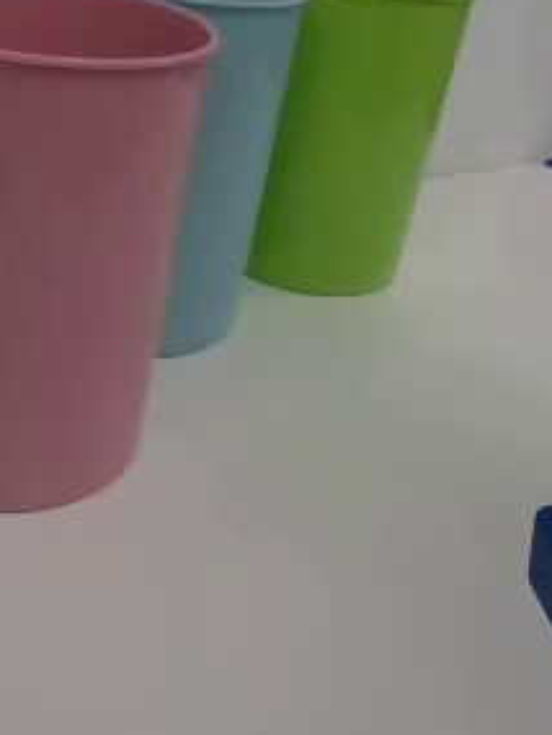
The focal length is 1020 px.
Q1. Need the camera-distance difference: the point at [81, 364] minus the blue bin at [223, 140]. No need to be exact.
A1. -112 millimetres

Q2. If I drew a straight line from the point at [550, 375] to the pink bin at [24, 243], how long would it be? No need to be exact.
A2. 407 millimetres

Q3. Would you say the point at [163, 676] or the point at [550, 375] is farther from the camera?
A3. the point at [550, 375]

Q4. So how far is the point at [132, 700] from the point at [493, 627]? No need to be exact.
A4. 164 millimetres

